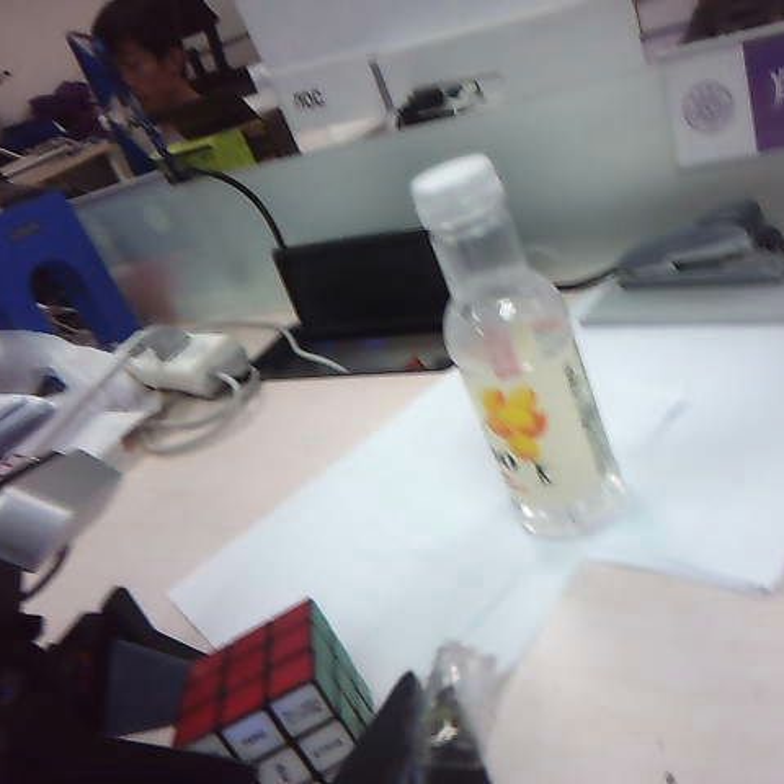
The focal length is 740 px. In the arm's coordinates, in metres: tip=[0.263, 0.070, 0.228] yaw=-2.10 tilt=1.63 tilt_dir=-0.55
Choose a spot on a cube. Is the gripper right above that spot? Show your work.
Cube: at (271, 686)
Spot straight below the gripper: below the image
Gap right in the image ≈ -0.116 m
Gap up in the image ≈ 0.122 m
Image right, in the arm's axes = (cos(yaw), sin(yaw)) = (cos(-2.10), sin(-2.10)) = (-0.505, -0.863)
Image up, in the arm's axes = (-sin(yaw), cos(yaw)) = (0.863, -0.505)
Move = gap right × image right + gap up × image up = -0.116 × (-0.505, -0.863) + 0.122 × (0.863, -0.505) = (0.164, 0.038) m
New position = tip + move = (0.263, 0.070) + (0.164, 0.038) = (0.427, 0.108) m
Distance to move = √(0.164² + 0.038²) = 0.168 m
Lined up (within 0.02 m)? 0.168 ≥ 0.02, so no
